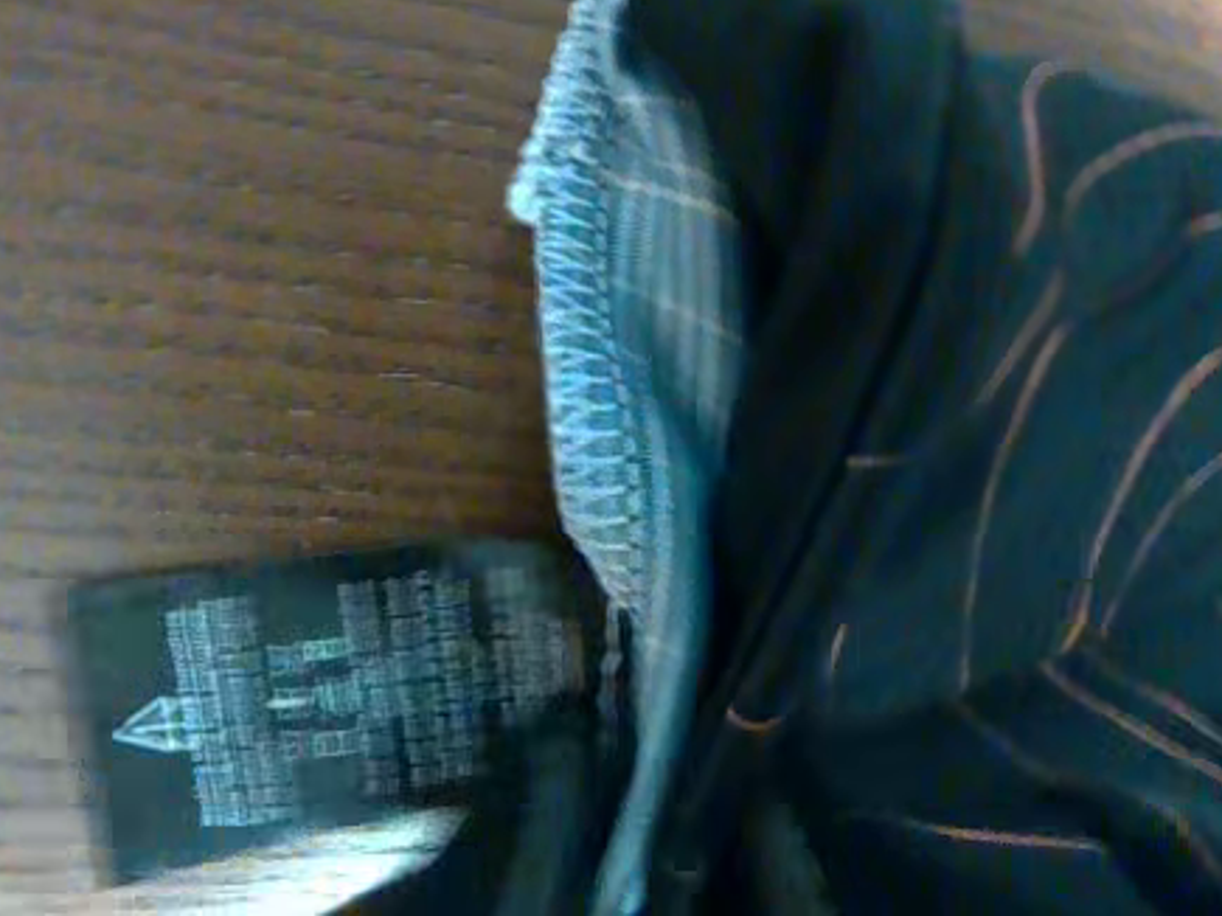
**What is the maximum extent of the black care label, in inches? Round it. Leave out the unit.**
2

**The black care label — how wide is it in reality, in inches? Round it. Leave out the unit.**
1

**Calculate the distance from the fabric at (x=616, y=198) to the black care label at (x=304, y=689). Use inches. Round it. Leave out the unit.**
2

